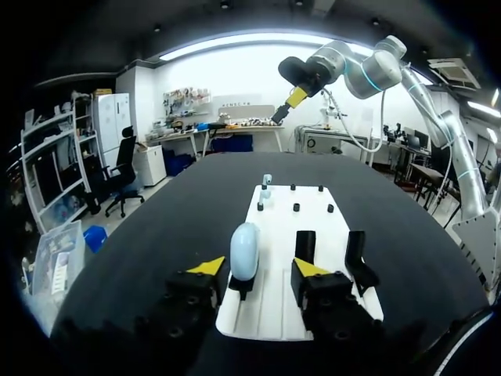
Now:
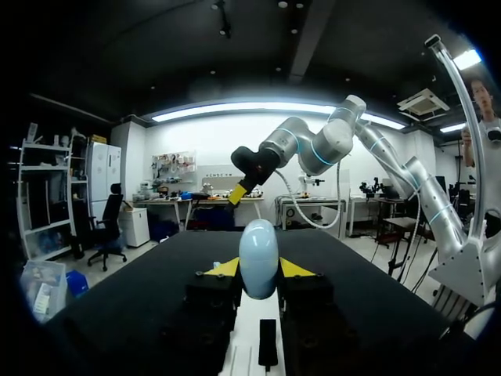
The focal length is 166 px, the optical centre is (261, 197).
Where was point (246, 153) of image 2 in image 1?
[298, 63]
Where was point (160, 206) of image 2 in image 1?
[175, 141]
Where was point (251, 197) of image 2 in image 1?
[271, 125]
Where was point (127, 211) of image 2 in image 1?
[141, 151]
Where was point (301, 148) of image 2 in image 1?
[349, 69]
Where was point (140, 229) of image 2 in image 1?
[156, 167]
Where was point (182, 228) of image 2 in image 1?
[199, 159]
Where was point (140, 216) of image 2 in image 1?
[155, 154]
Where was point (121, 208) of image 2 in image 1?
[135, 150]
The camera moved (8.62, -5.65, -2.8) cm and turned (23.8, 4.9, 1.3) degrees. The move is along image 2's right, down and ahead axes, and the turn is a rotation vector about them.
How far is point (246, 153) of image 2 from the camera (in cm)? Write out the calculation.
Same point in image 1: (298, 63)
Lens distortion: too large to triangulate
Depth ≈ 40.0 cm
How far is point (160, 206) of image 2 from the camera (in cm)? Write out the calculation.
Same point in image 1: (175, 141)
Lens distortion: too large to triangulate
Depth ≈ 301.8 cm
